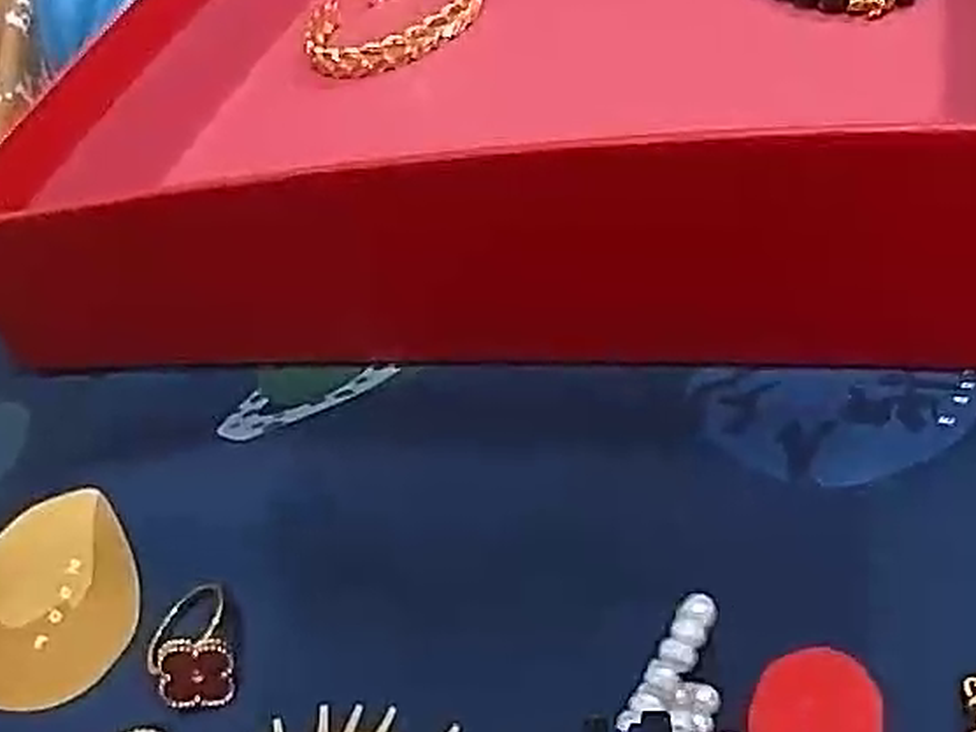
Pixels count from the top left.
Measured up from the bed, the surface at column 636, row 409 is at 0.000 meters.
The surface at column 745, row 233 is 0.033 meters above the bed.
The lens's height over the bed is 0.138 meters.
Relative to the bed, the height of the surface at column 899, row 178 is 0.043 meters.
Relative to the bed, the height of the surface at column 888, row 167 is 0.044 meters.
